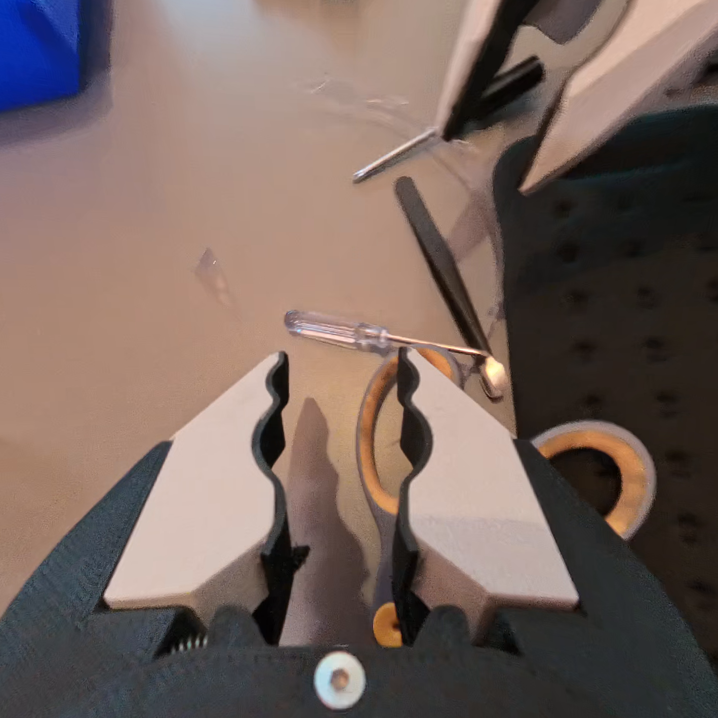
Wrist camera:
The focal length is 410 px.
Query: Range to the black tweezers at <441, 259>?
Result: 196 mm
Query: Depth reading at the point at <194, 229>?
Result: 222 mm
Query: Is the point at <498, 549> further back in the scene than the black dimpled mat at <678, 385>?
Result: no
